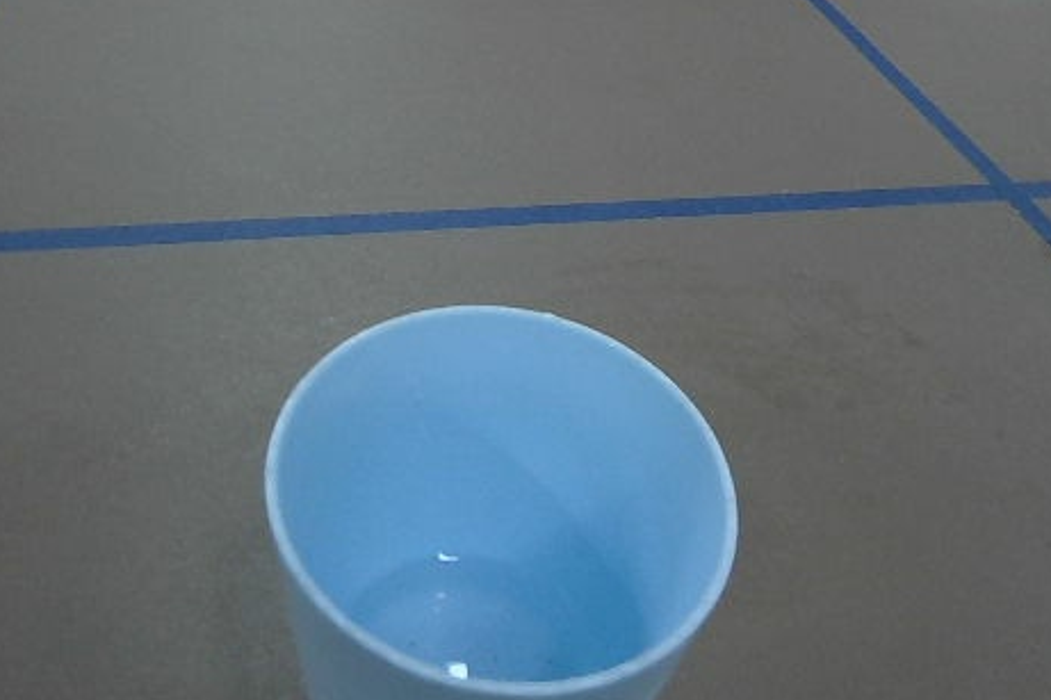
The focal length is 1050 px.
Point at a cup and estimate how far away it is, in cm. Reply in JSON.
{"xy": [502, 521], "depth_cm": 22.4}
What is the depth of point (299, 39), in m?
0.453
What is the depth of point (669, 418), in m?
0.187
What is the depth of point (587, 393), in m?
0.200
